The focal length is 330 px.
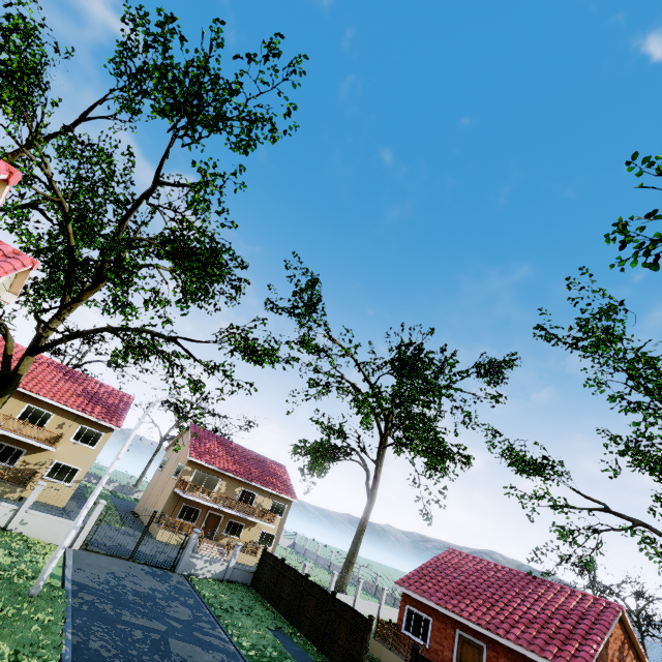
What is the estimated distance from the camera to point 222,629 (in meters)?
15.9

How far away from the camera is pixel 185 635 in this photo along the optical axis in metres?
13.9

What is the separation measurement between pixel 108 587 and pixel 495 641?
64.0 feet

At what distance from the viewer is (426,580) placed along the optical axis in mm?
21844

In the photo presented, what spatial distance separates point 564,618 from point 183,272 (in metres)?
29.5

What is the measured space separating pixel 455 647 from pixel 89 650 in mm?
17942

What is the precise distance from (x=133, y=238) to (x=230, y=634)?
20297mm

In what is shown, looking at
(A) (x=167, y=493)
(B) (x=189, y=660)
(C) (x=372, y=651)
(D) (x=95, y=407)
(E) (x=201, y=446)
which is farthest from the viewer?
(E) (x=201, y=446)

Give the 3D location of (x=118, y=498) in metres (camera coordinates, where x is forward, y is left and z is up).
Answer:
(40.25, 25.85, -20.31)

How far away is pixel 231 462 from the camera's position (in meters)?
35.6

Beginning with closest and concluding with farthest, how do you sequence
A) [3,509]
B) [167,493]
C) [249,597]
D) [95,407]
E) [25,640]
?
[25,640], [3,509], [249,597], [95,407], [167,493]

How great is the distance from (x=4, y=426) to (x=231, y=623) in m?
20.6

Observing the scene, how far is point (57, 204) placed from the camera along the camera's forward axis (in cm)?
2917

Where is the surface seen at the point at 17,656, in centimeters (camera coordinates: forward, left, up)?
(930, 882, -914)

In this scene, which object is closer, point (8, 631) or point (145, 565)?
point (8, 631)

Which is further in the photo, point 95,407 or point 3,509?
point 95,407

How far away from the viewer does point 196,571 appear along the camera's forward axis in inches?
871

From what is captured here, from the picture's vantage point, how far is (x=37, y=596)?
12.2 m

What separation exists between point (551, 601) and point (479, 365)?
27044 millimetres

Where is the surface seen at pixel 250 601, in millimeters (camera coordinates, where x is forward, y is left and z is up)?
(20219, 4897, -16523)

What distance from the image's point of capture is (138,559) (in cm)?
2048

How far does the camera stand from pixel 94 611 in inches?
513
